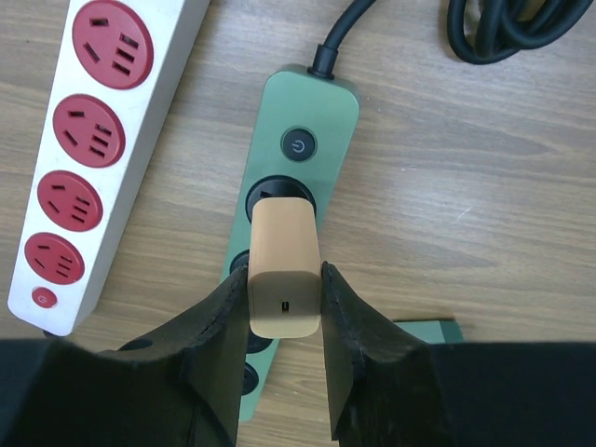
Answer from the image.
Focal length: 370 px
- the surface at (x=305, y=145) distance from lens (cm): 17.4
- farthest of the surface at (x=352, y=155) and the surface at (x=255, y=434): surface at (x=352, y=155)
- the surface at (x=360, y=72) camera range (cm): 18.4
